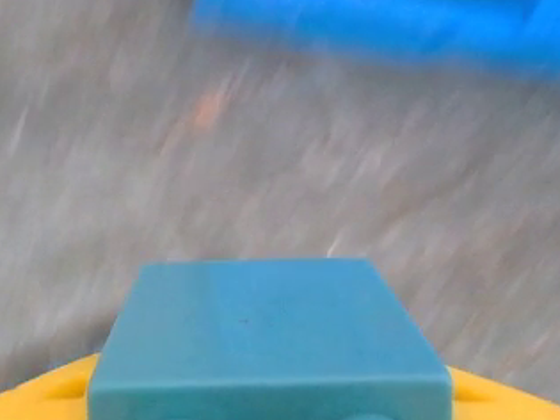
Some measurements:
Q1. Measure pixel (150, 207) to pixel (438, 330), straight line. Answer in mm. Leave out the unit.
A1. 141

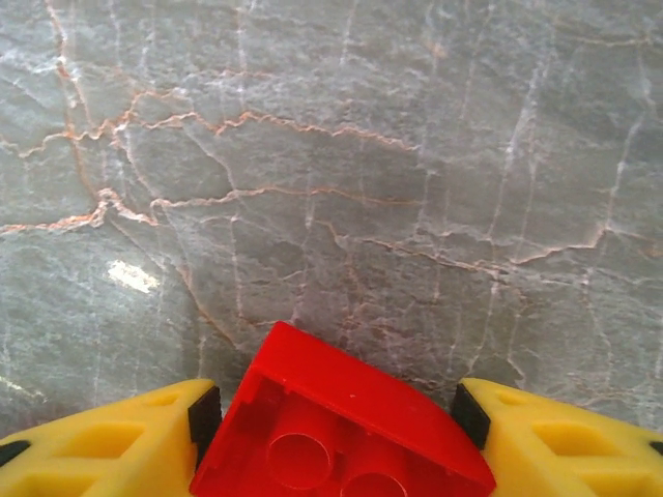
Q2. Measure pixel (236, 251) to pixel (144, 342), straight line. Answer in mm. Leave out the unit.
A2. 33

